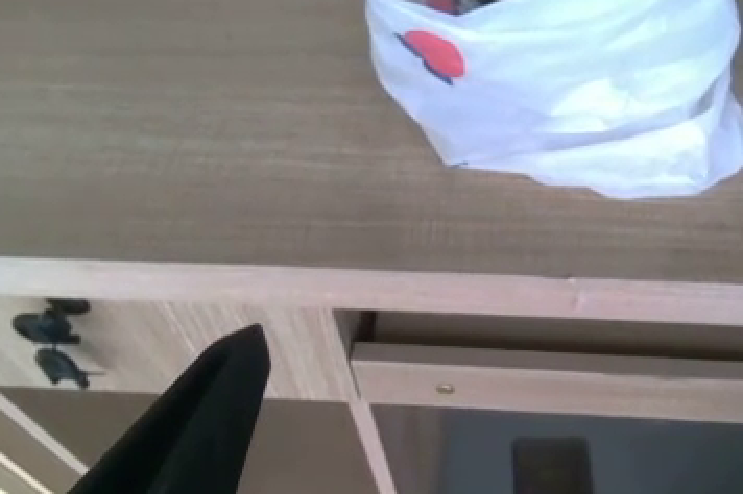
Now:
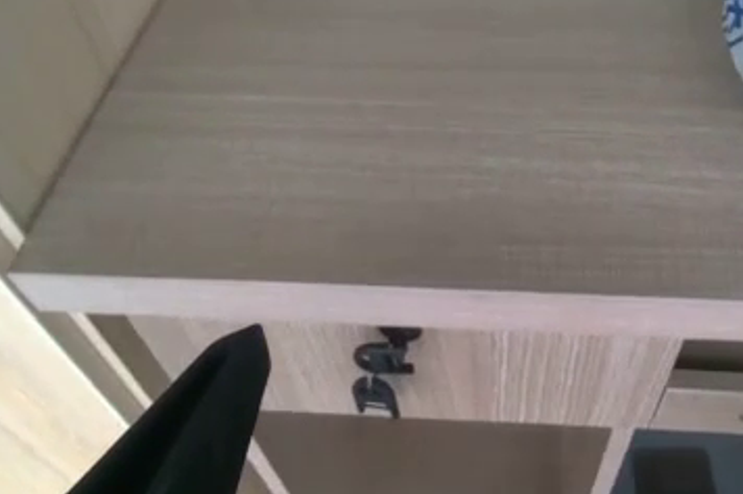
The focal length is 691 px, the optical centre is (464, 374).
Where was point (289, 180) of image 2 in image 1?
out of view
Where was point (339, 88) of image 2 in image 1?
[30, 74]
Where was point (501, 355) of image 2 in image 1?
[177, 327]
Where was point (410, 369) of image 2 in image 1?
[76, 340]
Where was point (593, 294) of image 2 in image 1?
[196, 264]
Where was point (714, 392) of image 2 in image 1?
[398, 364]
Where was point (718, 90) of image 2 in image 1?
hidden
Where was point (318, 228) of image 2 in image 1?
out of view
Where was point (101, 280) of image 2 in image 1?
out of view
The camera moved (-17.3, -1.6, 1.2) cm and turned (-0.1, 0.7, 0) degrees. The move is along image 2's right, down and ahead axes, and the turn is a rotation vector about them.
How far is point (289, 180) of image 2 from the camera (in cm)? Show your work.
Match in image 1: out of view, so can't triangulate
Estimated depth ≈ 31.7 cm
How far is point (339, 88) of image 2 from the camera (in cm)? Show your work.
Match in image 1: (30, 74)
Lens distortion: small
Corrected for the turn = (30, 74) rotated by (0.1, -0.7, 0) degrees = (18, 70)
Parallax in x = 18 - 339 = -321 px
Pixels from centre = 18 - 464 = -446 px
Depth = (focal length · move right - pixels from centre · move ahead) / parallax = (691 · (-17.3) - (-446) · 1.2) / (-321) = (-11954.3 - (-535.2)) / (-321) = -11419.1 / (-321) = 35.6 cm
